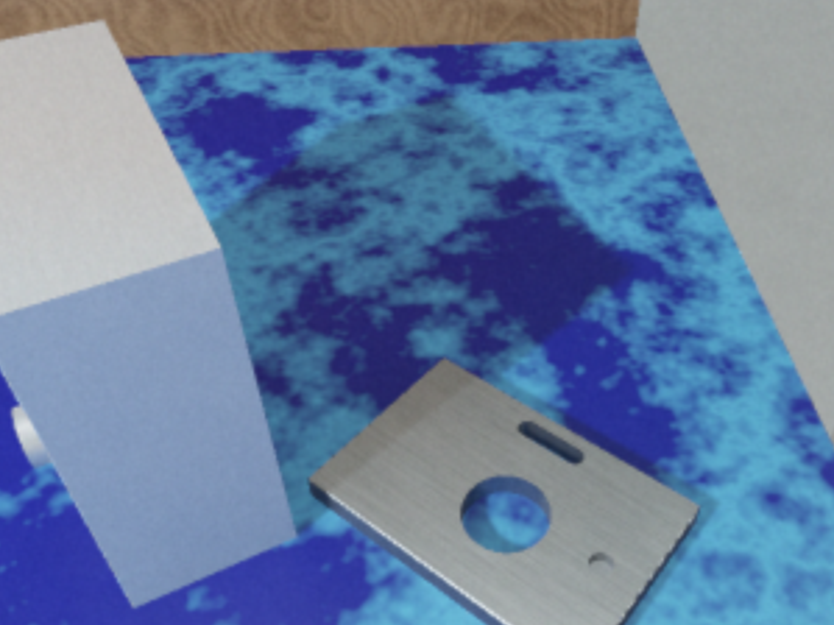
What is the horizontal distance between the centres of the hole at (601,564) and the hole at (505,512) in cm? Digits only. 4.6
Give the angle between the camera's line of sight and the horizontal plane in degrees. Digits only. 43
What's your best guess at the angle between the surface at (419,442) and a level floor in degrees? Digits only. 0
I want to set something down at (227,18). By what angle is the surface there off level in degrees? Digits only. 90
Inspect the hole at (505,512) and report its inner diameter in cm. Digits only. 4.0
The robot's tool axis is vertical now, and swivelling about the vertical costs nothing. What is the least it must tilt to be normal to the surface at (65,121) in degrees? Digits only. 0
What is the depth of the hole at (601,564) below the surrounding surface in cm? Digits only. 0.6
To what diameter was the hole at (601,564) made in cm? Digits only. 1.1
